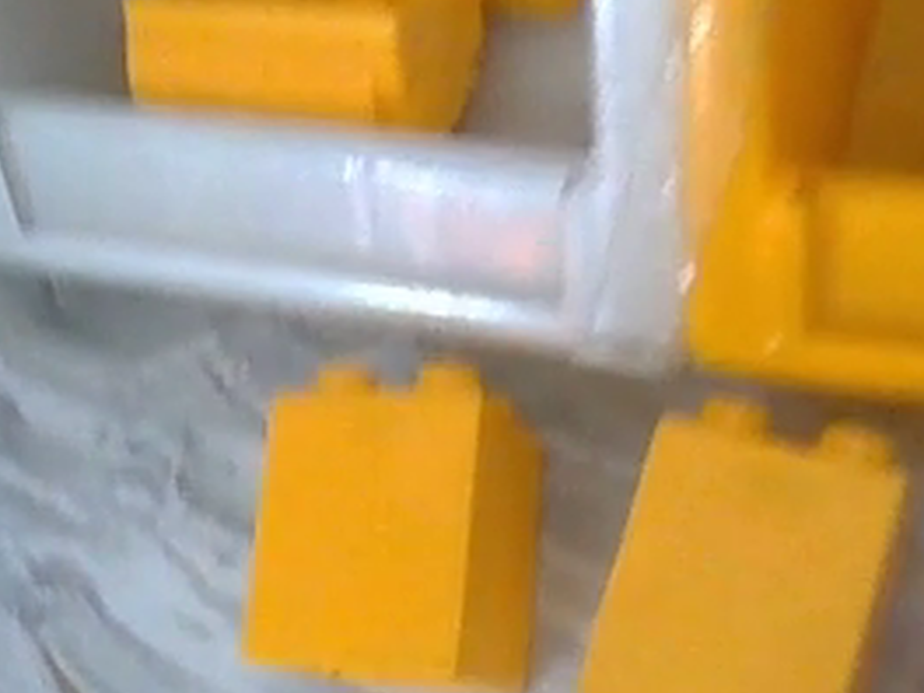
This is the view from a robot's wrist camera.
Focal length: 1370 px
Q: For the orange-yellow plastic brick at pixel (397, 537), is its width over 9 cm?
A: no
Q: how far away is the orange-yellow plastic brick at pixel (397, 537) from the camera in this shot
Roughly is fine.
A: 18 cm
